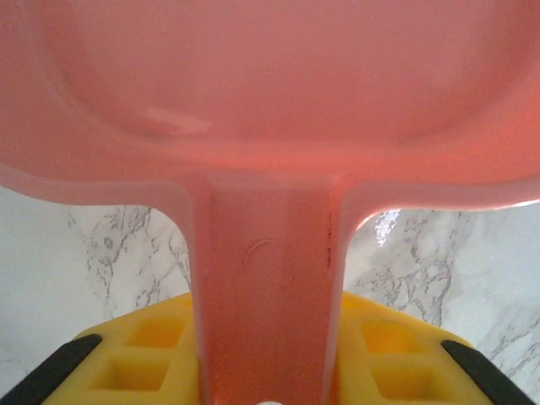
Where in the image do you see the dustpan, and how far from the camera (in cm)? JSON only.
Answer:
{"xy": [270, 101], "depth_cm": 8.0}

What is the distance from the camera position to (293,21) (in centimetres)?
7.5

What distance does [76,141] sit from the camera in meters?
0.072

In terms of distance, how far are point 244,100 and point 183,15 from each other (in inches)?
0.93

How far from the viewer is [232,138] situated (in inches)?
3.22

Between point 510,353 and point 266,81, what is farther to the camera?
point 510,353

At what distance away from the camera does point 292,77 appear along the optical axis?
0.078m

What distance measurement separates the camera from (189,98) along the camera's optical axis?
8.1cm

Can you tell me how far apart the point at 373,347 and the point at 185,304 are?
0.043 meters

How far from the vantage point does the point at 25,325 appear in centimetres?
16.4

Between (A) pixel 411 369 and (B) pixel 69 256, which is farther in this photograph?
(B) pixel 69 256

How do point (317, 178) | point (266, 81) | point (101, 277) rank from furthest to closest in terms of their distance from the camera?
1. point (101, 277)
2. point (266, 81)
3. point (317, 178)

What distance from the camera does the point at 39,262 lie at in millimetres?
147

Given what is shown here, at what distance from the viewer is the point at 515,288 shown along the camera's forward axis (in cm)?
13.9

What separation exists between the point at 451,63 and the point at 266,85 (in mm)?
43

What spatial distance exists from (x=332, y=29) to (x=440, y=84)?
2.8 cm

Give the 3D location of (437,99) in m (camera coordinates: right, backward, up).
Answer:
(0.040, -0.077, 0.024)

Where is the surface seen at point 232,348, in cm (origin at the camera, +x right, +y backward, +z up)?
(-0.7, -6.2, -2.8)
